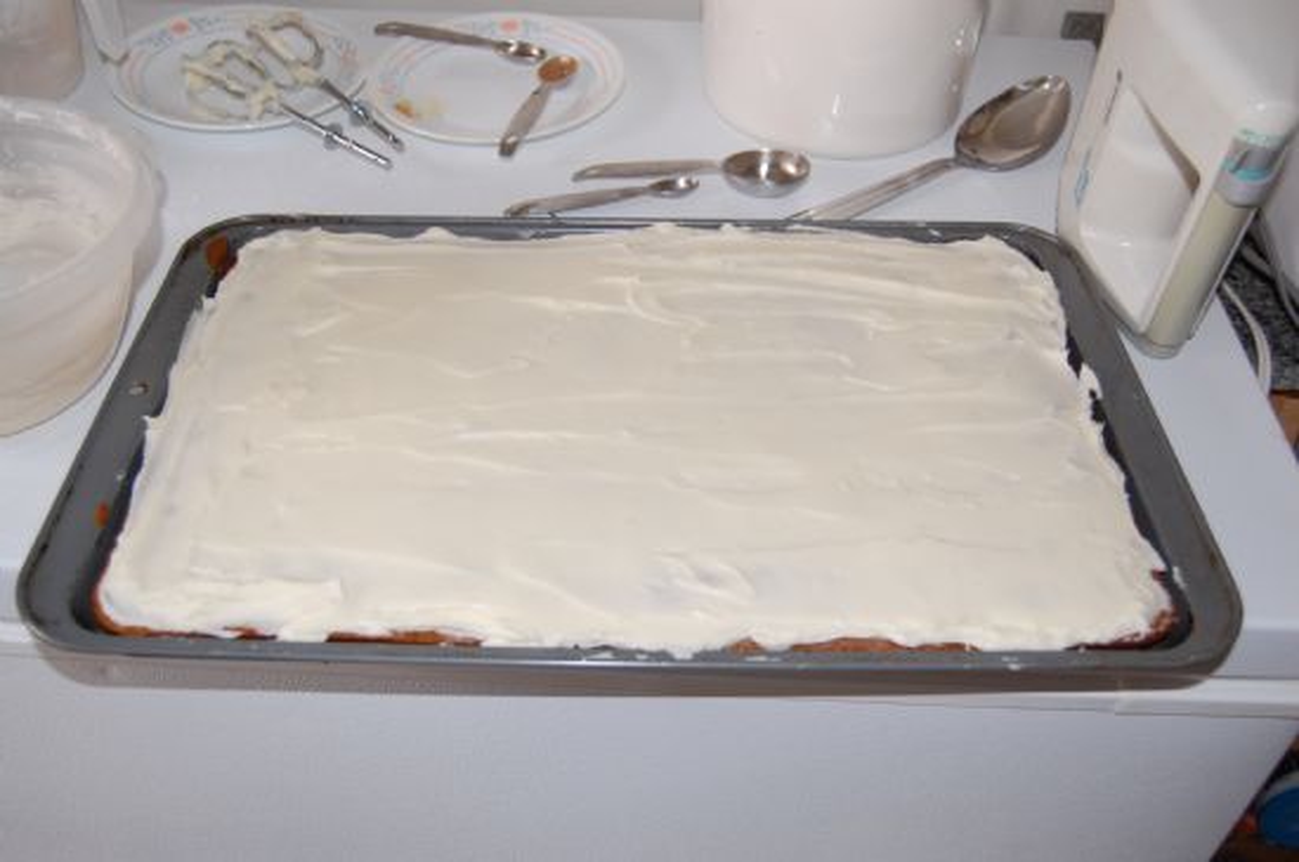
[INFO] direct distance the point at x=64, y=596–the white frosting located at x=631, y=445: 0.244 metres
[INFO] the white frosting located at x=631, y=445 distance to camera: 0.738 metres
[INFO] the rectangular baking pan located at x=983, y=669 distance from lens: 0.675 metres
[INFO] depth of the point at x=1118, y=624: 0.682 metres
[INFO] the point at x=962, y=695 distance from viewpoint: 0.743 metres
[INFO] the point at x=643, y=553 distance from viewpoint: 0.702 metres
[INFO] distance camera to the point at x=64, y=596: 0.690 metres
